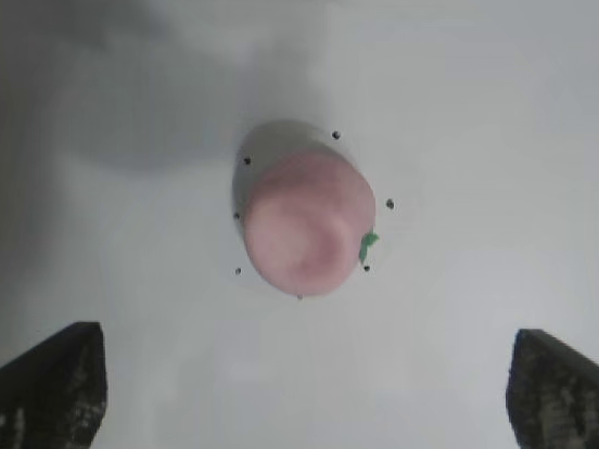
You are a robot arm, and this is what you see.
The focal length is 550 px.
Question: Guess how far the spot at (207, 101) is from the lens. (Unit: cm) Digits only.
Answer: 29

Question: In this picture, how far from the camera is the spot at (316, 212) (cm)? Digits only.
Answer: 23

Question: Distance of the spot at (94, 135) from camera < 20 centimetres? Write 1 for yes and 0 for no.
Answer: 0

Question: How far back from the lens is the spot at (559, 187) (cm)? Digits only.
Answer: 28

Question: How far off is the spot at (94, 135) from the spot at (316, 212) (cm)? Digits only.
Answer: 14

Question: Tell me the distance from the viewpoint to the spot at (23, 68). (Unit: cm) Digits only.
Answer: 29

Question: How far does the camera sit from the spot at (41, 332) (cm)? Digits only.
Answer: 31

